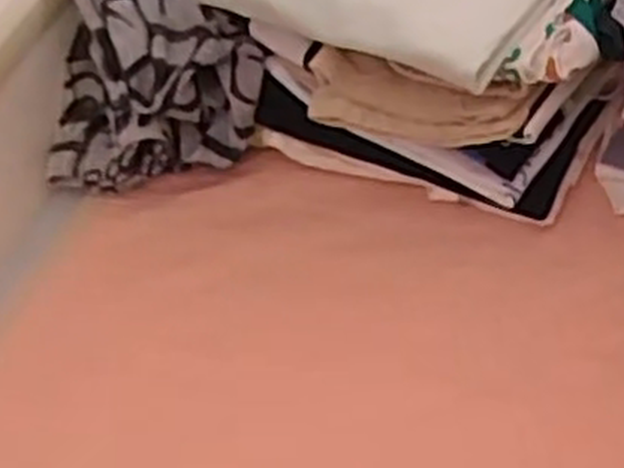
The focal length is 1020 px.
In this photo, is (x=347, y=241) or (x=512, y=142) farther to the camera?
(x=347, y=241)

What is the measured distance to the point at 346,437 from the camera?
53.9 cm

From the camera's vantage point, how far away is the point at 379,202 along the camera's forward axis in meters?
0.623

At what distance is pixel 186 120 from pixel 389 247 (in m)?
0.137

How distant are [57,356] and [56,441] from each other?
51mm

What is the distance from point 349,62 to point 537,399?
20.3cm

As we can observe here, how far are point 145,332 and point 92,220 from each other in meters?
0.099

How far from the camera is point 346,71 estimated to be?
54.6 cm

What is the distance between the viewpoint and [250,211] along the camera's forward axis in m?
0.639

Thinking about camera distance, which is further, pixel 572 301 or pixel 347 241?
pixel 347 241

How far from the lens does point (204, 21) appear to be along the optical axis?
605 mm

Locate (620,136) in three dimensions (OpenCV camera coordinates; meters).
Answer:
(0.181, -0.057, 0.580)

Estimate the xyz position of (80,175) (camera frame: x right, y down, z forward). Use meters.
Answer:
(-0.135, -0.036, 0.659)

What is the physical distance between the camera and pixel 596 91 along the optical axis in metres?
0.574

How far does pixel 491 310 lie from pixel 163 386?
0.586 ft

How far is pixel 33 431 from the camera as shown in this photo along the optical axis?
57.6cm

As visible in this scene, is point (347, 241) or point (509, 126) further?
point (347, 241)

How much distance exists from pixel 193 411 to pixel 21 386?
3.74 inches

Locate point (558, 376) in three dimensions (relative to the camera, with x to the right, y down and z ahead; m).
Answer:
(0.128, 0.075, 0.523)

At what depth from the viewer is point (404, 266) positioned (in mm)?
596

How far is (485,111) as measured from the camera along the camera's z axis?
51.7 cm
